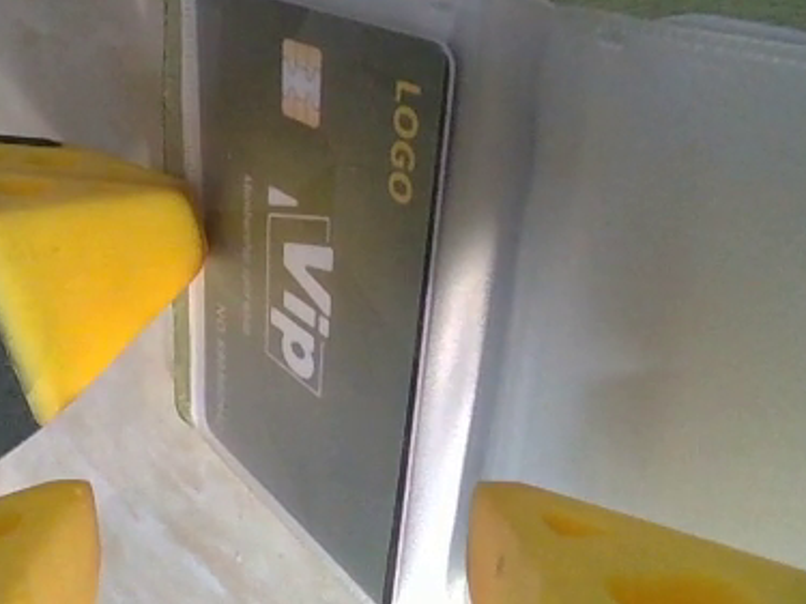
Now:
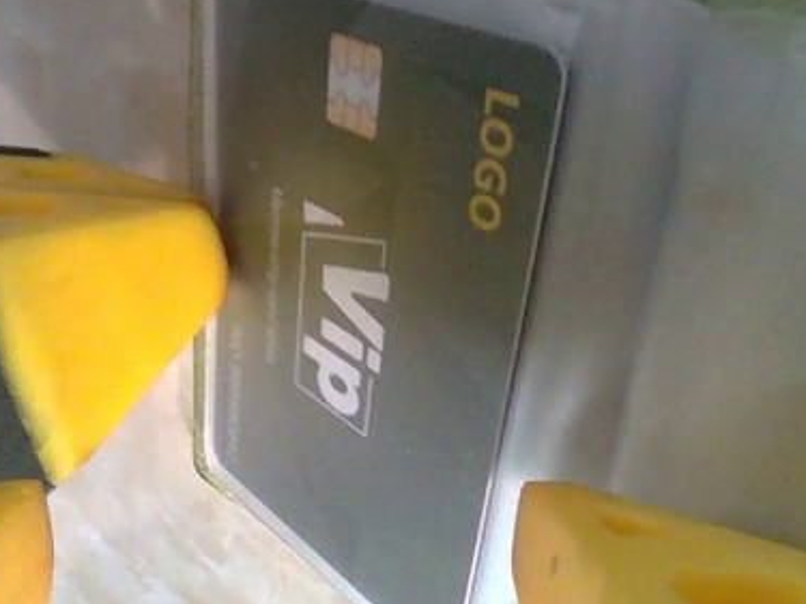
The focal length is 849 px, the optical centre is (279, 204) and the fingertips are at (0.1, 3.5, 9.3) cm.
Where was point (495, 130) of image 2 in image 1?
[404, 115]
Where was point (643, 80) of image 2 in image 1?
[507, 67]
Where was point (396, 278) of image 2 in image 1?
[337, 249]
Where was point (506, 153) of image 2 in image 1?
[413, 135]
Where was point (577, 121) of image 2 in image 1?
[460, 104]
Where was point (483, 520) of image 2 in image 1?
[410, 467]
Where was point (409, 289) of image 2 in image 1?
[346, 258]
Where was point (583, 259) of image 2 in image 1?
[473, 225]
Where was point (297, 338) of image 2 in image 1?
[266, 310]
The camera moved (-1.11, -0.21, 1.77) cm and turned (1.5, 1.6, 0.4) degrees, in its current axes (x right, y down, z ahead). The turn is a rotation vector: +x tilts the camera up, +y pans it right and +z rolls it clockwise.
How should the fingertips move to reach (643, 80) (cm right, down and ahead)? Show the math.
Same point in image 1: (507, 67)
Lens distortion: small
Without the rotation = (507, 67) rotated by (-1.5, -1.6, -0.4) degrees = (480, 89)
Parallax in x = 480 - 643 = -163 px
Pixels from centre = 480 - 279 = 201 px
Depth = (focal length * move right - pixels from centre * move ahead) / parallax = (849 * (-1.11) - 201 * 1.77) / (-163) = (-942.39 - 355.77) / (-163) = -1298.16 / (-163) = 8.0 cm
Right of the camera = (x - centre x) * depth / focal length = (643 - 279) * 8.0 / 849 = 3.4 cm
Down from the camera = (y - centre y) * depth / focal length = (80 - 204) * 8.0 / 849 = -1.2 cm
From the fingertips = (right, down, depth) - fingertips = (3.4, -1.2, 8.0) - (0.1, 3.5, 9.3) = (3.3, -4.7, -1.3) cm
Between the fingers? no
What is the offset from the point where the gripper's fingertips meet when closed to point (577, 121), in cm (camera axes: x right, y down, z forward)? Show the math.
Same point in image 1: (460, 104)
Lens distortion: small
Without the rotation = (460, 104) rotated by (-1.5, -1.6, -0.4) degrees = (434, 126)
Parallax in x = 434 - 577 = -143 px
Pixels from centre = 434 - 279 = 155 px
Depth = (focal length * move right - pixels from centre * move ahead) / parallax = (849 * (-1.11) - 155 * 1.77) / (-143) = (-942.39 - 274.35) / (-143) = -1216.74 / (-143) = 8.5 cm
Right of the camera = (x - centre x) * depth / focal length = (577 - 279) * 8.5 / 849 = 3.0 cm
Down from the camera = (y - centre y) * depth / focal length = (121 - 204) * 8.5 / 849 = -0.8 cm
From the fingertips = (right, down, depth) - fingertips = (3.0, -0.8, 8.5) - (0.1, 3.5, 9.3) = (2.9, -4.3, -0.8) cm
Between the fingers? no
